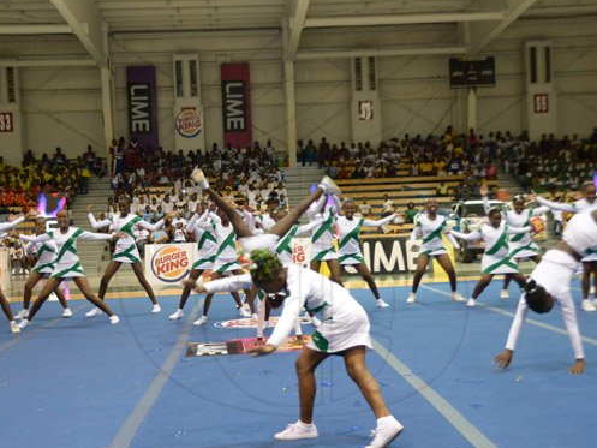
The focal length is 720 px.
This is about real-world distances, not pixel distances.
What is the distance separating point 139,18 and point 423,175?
504 inches

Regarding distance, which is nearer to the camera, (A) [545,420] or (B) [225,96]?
(A) [545,420]

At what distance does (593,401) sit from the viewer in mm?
5837

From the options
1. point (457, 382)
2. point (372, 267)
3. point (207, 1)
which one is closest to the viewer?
point (457, 382)

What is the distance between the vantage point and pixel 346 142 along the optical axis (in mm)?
31614

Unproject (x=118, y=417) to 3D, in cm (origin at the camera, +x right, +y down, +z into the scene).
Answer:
(-148, 159, 587)

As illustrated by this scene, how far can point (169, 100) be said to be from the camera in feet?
102

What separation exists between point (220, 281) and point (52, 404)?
2.43m

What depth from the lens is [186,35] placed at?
30.7 meters

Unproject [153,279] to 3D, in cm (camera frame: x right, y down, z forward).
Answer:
(-347, 132, 1708)

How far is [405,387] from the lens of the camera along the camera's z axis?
6577 millimetres

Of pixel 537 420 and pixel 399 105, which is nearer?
pixel 537 420

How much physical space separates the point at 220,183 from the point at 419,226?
45.2 ft

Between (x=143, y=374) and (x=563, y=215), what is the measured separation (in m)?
14.6

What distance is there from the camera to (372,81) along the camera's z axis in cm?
3119

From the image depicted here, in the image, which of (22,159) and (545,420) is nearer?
(545,420)

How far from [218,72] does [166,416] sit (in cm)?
2660

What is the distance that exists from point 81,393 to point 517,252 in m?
7.75

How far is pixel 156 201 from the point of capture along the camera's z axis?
2453 cm

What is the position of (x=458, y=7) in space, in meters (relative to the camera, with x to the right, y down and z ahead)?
(6.30, -8.52, 28.27)

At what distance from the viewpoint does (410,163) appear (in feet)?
93.8

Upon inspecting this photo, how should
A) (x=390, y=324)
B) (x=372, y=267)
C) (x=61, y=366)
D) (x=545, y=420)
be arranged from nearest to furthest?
1. (x=545, y=420)
2. (x=61, y=366)
3. (x=390, y=324)
4. (x=372, y=267)

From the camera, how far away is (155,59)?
101 feet
